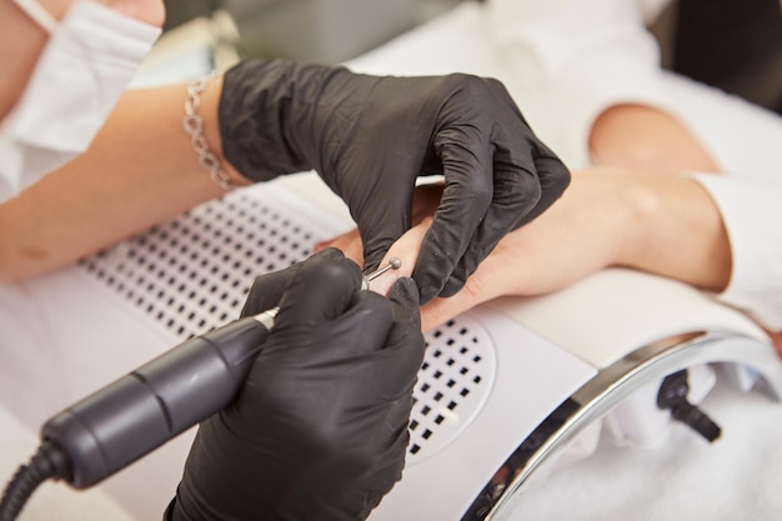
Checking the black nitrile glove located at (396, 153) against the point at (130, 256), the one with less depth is the black nitrile glove located at (396, 153).
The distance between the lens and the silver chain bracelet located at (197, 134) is 66 centimeters.
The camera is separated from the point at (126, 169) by 67 centimeters.
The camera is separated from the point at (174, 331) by 64 centimeters.
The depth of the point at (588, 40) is 81 centimeters.
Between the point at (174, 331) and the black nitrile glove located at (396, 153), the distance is 16 centimeters.
